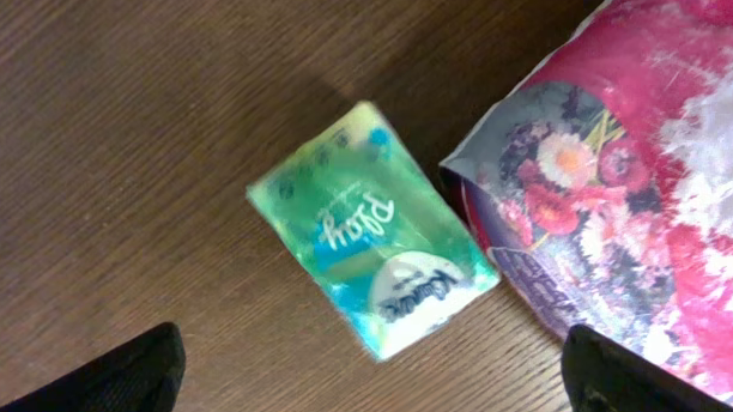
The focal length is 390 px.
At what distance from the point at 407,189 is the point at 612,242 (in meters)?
0.055

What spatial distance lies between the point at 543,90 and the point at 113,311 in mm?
179

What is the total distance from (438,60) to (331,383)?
5.44 inches

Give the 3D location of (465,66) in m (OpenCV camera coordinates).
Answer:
(0.039, -0.055, 0.152)

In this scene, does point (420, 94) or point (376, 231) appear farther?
point (420, 94)

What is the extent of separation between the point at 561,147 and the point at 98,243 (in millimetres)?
174

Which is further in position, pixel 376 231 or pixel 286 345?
pixel 286 345

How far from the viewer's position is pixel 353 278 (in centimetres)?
12.4

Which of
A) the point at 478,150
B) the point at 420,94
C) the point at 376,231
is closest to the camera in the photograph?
the point at 478,150

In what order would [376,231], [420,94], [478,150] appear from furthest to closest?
[420,94], [376,231], [478,150]

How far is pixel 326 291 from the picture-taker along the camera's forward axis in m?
0.128

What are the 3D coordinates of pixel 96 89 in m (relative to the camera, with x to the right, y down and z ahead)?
(-0.110, -0.048, 0.158)

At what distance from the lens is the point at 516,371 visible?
159 mm

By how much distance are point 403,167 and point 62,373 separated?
16.7 centimetres

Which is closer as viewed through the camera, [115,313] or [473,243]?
[473,243]

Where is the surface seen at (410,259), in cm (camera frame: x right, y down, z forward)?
(1.4, 1.6, 12.0)

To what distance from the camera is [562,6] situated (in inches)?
5.90

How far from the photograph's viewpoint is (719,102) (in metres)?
0.085

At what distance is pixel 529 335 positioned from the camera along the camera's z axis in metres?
0.158

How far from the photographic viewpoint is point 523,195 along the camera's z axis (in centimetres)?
9.0

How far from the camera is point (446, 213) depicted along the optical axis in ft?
0.388

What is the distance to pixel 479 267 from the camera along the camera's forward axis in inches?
4.71
